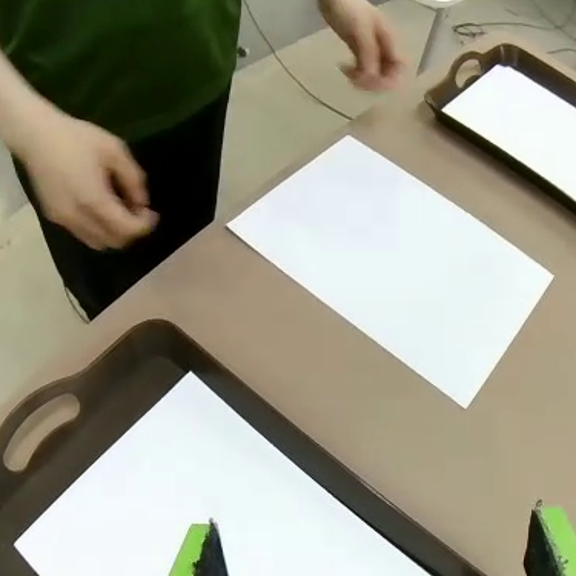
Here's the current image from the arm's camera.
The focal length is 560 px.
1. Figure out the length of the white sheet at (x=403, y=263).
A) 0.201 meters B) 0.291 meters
B
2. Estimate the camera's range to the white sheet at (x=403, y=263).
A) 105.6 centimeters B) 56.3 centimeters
B
